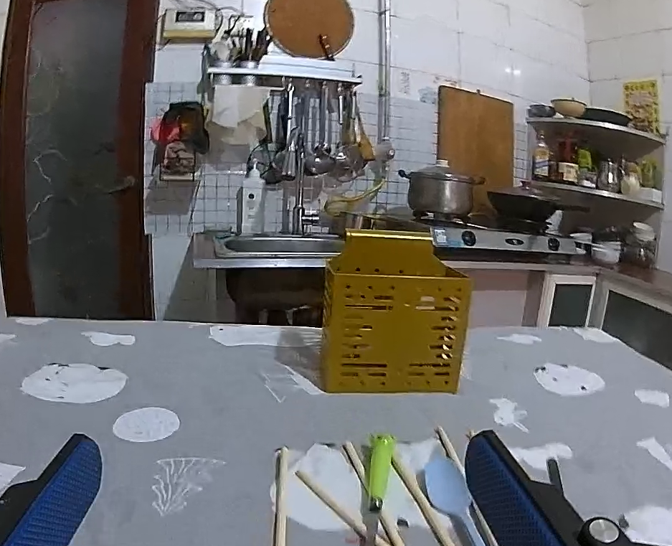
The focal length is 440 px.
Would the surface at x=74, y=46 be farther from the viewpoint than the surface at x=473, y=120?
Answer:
No
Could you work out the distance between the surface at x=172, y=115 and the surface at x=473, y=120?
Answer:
Approx. 1.28 metres
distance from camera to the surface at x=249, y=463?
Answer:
Approx. 0.32 metres
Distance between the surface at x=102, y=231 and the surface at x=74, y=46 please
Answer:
Approx. 0.78 metres
